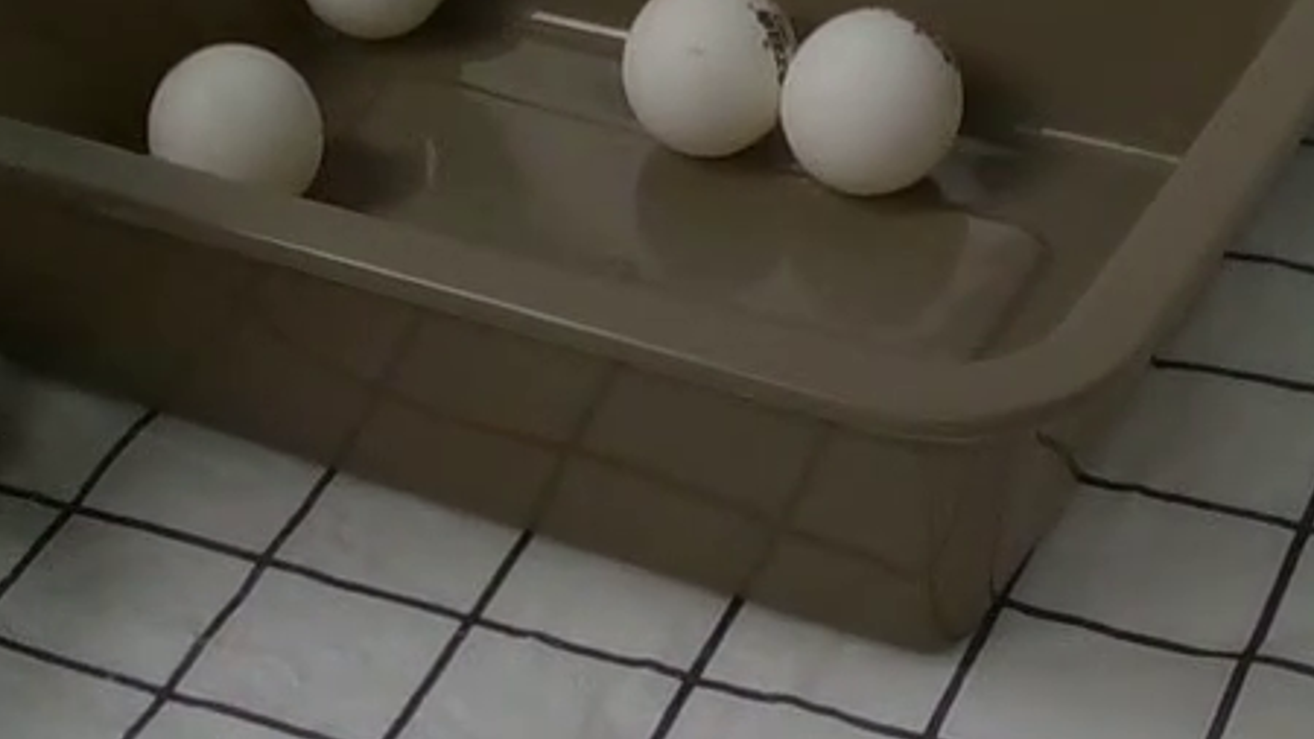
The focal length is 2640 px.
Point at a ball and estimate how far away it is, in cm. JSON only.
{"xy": [871, 118], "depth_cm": 59.4}
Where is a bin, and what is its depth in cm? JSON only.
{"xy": [743, 375], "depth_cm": 44.2}
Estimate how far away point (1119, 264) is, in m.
0.448
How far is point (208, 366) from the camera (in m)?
0.557
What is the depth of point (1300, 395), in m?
0.557
